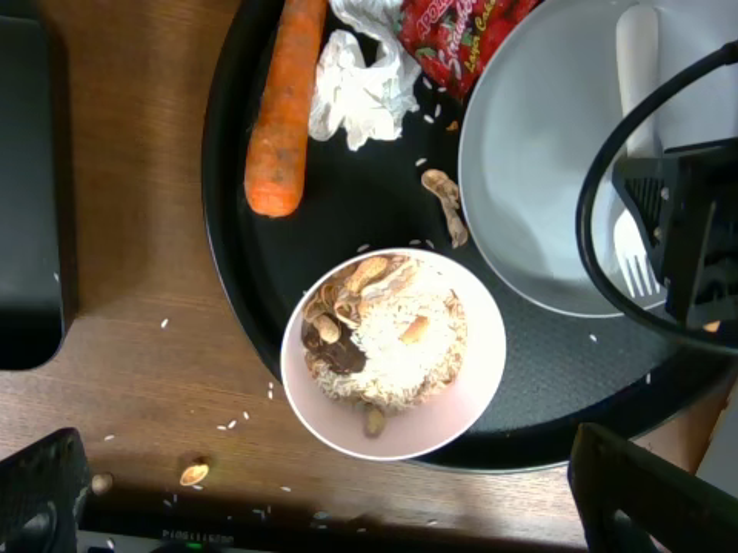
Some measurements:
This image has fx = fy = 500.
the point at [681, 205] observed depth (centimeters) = 22
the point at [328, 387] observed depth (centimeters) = 30
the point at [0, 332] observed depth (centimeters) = 28
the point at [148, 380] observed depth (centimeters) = 31
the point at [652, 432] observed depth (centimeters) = 37
